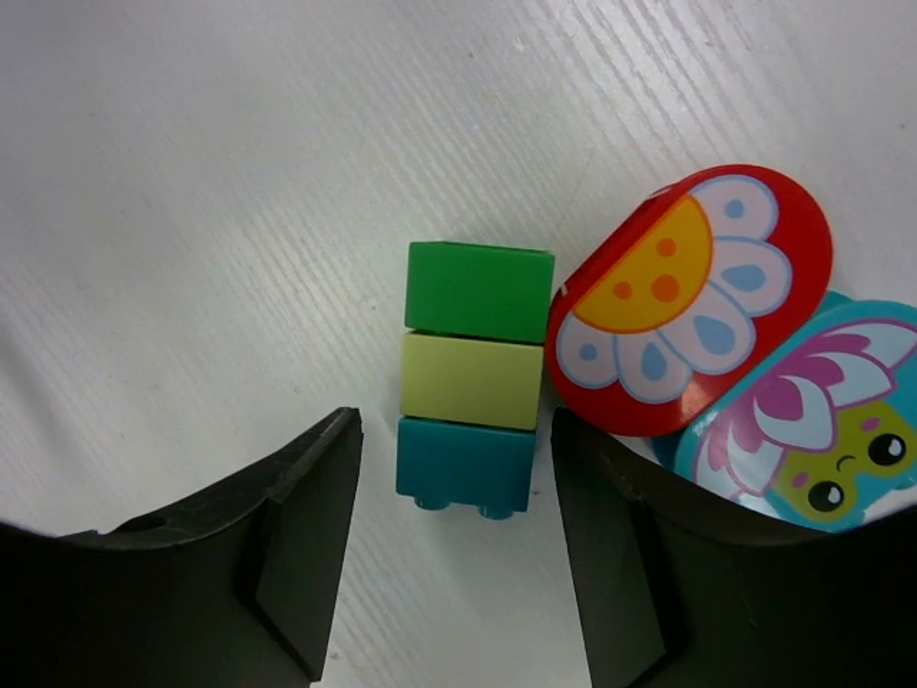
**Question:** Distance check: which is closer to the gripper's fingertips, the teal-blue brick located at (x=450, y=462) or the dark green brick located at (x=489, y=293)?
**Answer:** the teal-blue brick

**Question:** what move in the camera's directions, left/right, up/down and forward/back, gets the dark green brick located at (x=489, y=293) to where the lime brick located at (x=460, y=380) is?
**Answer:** 0.006 meters to the left / 0.019 meters down / 0.004 meters forward

